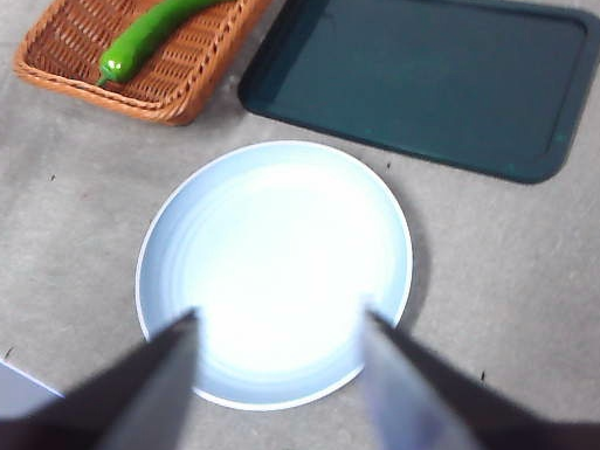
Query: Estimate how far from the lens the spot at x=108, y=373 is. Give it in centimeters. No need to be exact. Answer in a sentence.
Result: That's 9cm.
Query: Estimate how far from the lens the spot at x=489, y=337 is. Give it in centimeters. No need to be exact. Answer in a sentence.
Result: That's 34cm.
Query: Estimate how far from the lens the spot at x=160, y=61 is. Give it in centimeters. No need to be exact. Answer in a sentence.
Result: That's 49cm.
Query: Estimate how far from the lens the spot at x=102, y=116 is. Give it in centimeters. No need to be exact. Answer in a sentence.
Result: That's 49cm.
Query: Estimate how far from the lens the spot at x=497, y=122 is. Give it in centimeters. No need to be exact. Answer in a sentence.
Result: That's 40cm.
